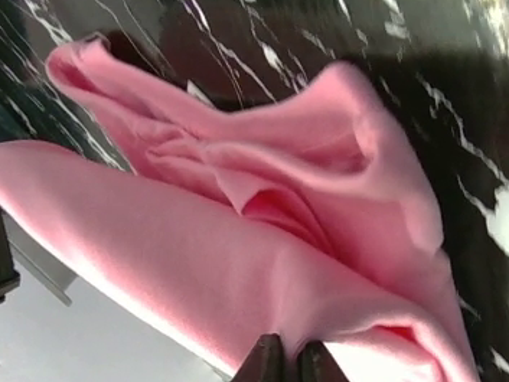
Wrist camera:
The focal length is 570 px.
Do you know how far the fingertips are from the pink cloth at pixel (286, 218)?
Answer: 53 mm.
